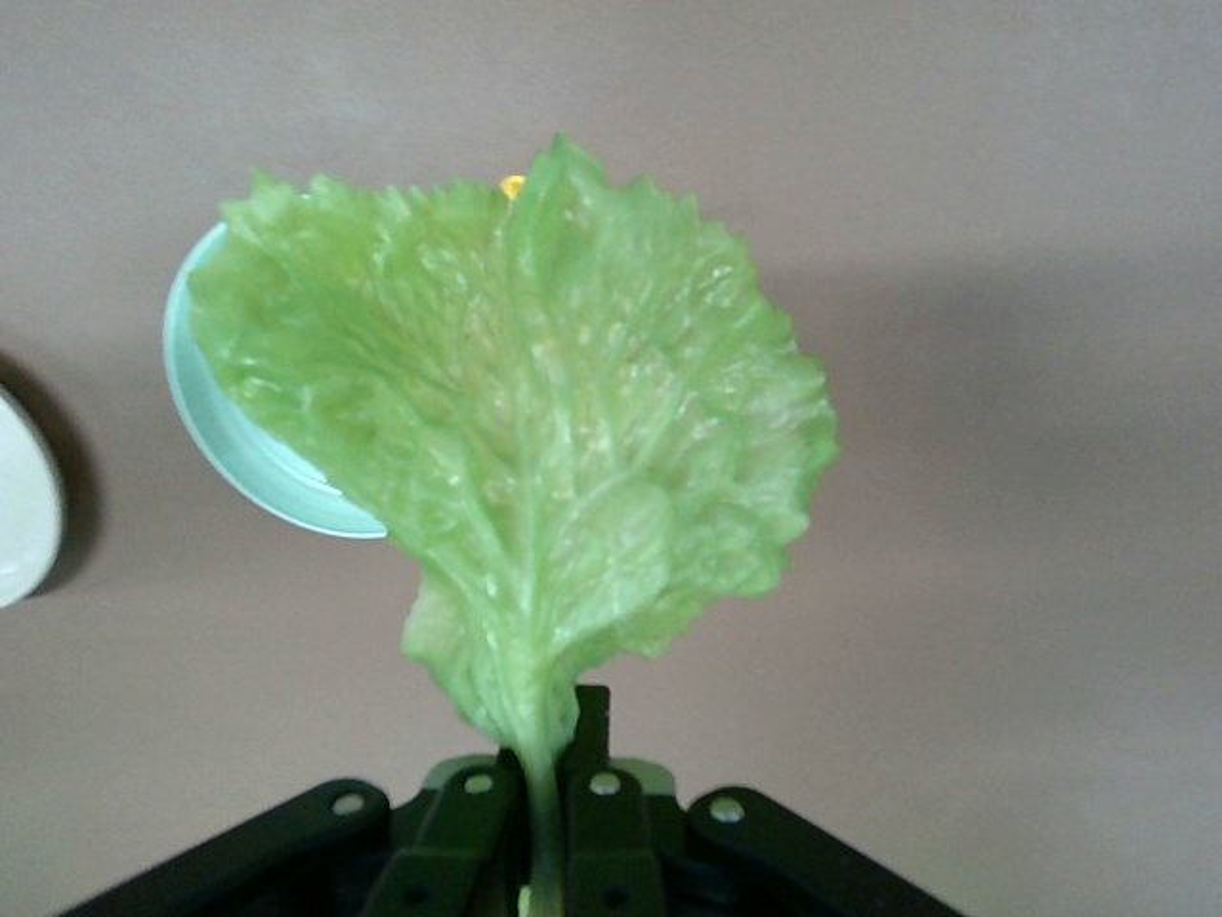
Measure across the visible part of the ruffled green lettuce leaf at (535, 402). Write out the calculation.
Physical size: about 10.5 cm
Endpoints: (356, 189), (707, 605)
Size in the image = sqrt((707 - 356)^2 + (605 - 189)^2) = 544 px
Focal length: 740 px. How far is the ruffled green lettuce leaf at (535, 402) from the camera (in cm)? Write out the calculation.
Distance from the camera = focal length * physical size / size in the image = 740 * 10.5 / 544 = 14.3 cm
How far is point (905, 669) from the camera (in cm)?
49.0
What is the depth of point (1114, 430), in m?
0.423
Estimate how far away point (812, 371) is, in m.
0.149
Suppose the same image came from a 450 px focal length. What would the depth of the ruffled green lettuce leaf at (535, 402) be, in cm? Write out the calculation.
Distance from the camera = focal length * physical size / size in the image = 450 * 10.5 / 544 = 8.7 cm
